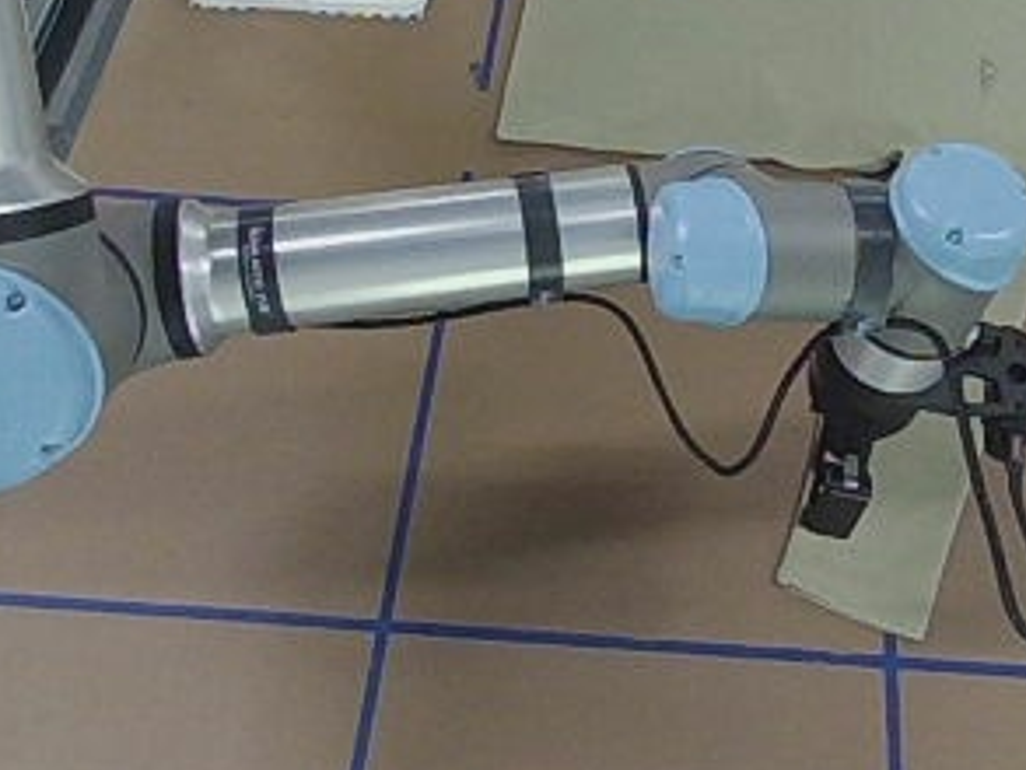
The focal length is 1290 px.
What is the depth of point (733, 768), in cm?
96.0
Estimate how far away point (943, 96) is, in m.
1.343
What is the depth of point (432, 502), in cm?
108.4
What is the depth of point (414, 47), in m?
1.386
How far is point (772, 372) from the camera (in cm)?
115.4
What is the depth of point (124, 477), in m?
1.094
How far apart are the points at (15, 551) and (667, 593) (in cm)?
53.3
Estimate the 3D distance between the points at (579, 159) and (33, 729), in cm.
68.6
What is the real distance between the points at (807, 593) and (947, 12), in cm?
69.3
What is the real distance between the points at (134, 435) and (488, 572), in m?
0.336
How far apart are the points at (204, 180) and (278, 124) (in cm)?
9.6
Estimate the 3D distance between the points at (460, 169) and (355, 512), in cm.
37.5
